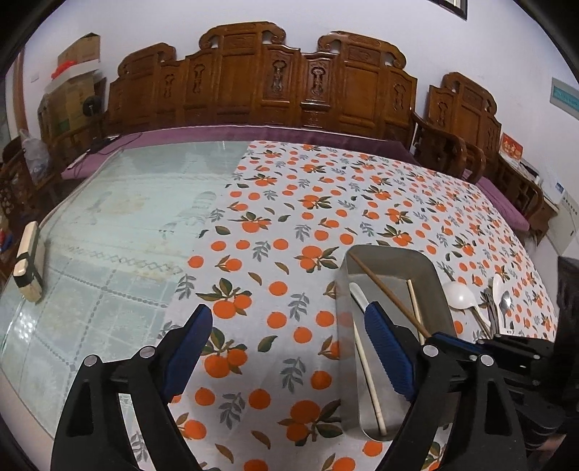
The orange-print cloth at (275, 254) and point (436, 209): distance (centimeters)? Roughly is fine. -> Looks like 40 cm.
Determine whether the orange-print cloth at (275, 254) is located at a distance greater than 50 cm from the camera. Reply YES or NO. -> NO
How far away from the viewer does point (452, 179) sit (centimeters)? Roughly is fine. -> About 60 cm from the camera.
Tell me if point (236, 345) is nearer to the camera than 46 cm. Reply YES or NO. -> YES
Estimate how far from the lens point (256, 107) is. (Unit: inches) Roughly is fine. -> 42 in.
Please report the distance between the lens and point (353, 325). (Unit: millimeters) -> Maybe 180 mm.
